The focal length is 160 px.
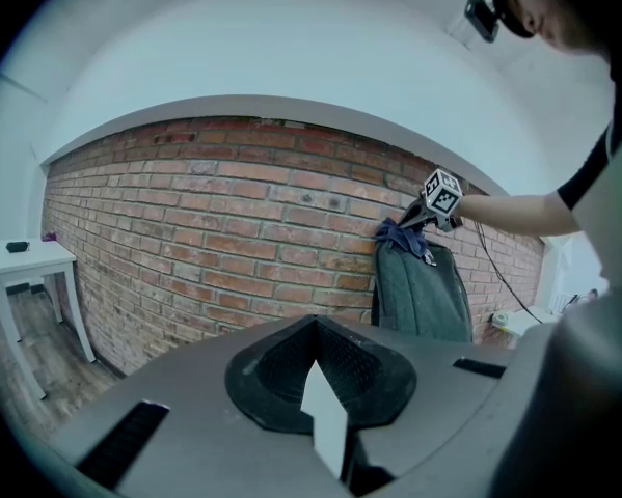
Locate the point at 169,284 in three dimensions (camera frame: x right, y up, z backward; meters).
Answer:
(-0.490, -0.131, -0.429)

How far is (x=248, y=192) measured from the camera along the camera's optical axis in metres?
0.430

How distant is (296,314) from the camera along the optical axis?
47.3 centimetres

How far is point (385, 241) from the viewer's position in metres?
0.408

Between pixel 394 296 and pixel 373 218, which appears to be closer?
pixel 394 296

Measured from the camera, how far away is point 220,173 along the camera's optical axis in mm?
417

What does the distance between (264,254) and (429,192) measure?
1.543 ft

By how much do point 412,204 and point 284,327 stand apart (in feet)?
1.568

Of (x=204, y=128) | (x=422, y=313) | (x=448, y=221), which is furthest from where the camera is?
(x=204, y=128)

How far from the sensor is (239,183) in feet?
1.395

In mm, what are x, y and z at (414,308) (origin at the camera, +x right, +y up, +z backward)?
(212, -124, -277)

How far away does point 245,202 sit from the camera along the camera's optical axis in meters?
0.432

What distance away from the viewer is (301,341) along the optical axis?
0.303 feet

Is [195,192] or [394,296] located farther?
[195,192]

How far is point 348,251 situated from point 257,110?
0.503 metres

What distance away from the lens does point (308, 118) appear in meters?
0.364

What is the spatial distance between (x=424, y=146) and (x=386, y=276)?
1.369 feet

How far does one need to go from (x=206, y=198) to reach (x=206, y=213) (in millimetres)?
47

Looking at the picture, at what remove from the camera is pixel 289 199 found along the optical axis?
1.453 feet

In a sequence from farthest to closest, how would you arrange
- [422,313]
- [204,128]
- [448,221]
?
[204,128], [448,221], [422,313]

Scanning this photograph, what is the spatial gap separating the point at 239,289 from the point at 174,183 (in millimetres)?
428

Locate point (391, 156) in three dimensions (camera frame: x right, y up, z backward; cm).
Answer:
(28.2, 32.0, -45.4)

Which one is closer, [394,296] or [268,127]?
[394,296]
